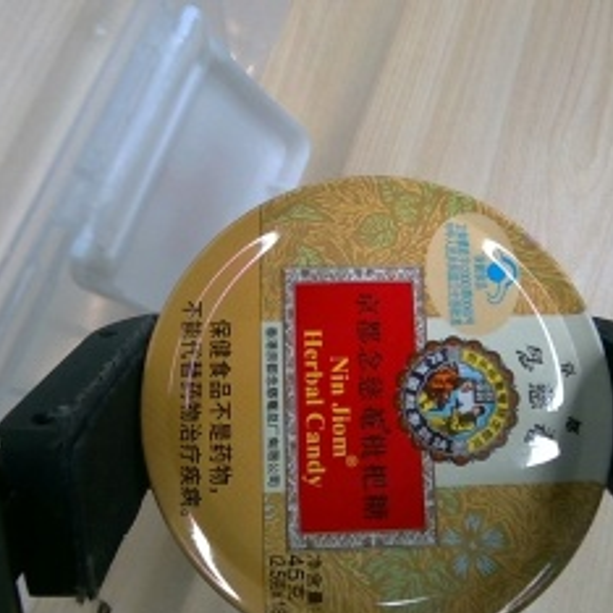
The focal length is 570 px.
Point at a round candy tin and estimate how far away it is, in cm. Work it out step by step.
Pixel: (381, 430)
Endpoints: (145, 402), (609, 402)
Apparent size = 609 - 145 = 464 px
True size ≈ 6.6 cm
Depth = focal length × true size / apparent size = 570 × 6.6 / 464 = 8.1 cm
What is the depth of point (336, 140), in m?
0.230
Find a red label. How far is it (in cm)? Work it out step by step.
Pixel: (360, 467)
Endpoints: (349, 280), (362, 529)
Apparent size = √((362 - 349)² + (529 - 280)²) = 249 px
True size ≈ 3.4 cm
Depth = focal length × true size / apparent size = 570 × 3.4 / 249 = 7.8 cm
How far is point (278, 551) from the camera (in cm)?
7.7
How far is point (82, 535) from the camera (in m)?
0.067
